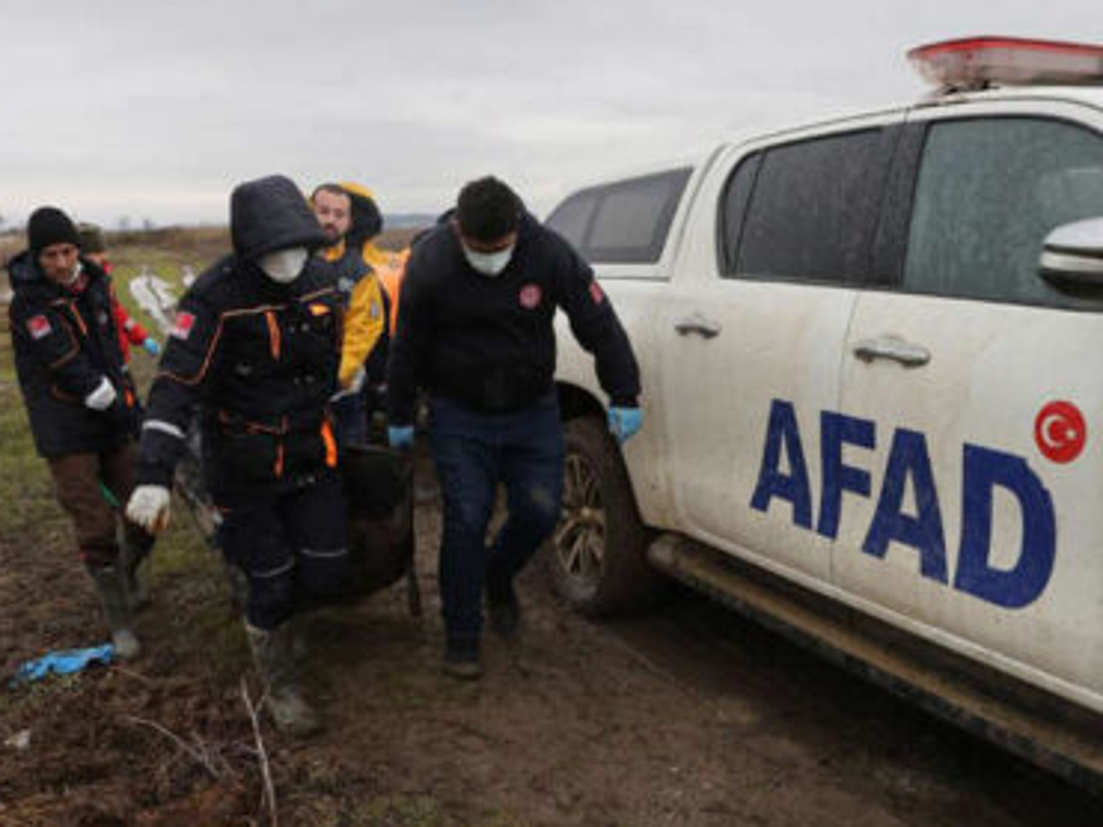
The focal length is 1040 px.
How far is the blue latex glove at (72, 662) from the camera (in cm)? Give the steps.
Endpoints: (19, 669), (115, 654)
True size ~ 38.0 cm
Size in pixels = sqrt((115 - 19)**2 + (669 - 654)**2) = 97 px
Depth = focal length * true size / size in pixels = 1040 * 38.0 / 97 = 407.4 cm
